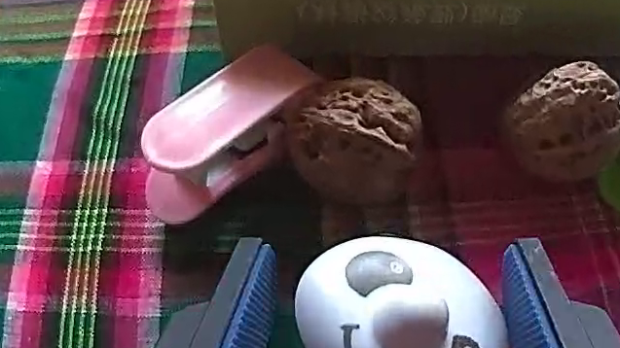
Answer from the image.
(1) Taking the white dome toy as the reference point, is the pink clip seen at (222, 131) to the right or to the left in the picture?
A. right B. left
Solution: B
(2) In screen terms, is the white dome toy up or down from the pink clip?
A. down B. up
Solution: A
